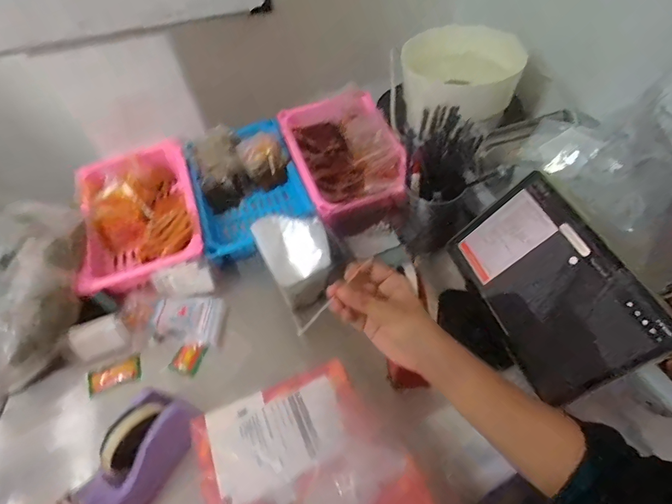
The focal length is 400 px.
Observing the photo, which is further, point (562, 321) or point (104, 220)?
point (104, 220)

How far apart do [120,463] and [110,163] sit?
1.795 feet

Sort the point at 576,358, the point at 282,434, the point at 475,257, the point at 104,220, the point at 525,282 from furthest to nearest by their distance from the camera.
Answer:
1. the point at 104,220
2. the point at 475,257
3. the point at 525,282
4. the point at 576,358
5. the point at 282,434

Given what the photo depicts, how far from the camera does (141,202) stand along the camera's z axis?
740mm

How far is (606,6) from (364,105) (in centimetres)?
44.1

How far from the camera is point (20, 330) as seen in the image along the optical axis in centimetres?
50.3

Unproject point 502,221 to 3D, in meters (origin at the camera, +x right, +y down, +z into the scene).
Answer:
(0.224, -0.041, 0.535)

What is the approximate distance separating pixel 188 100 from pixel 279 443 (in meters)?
0.620

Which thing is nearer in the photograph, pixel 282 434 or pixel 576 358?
pixel 282 434

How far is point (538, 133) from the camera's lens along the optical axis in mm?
685

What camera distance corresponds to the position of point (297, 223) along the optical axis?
0.623 m

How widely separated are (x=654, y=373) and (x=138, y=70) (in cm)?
85.5

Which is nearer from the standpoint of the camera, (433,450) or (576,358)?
(576,358)

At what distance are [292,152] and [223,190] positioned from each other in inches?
6.05

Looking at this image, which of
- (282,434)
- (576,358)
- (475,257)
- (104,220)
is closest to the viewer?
(282,434)

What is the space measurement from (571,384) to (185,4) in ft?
2.619

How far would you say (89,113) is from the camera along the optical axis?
71.6cm

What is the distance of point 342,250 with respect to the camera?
61.2cm

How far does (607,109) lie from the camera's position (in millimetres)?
879

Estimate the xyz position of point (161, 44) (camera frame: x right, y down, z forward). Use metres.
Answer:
(-0.298, -0.354, 0.677)

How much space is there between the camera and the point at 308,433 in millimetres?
414

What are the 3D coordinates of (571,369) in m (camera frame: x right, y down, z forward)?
(0.274, 0.136, 0.462)

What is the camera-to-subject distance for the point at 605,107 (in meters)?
0.890
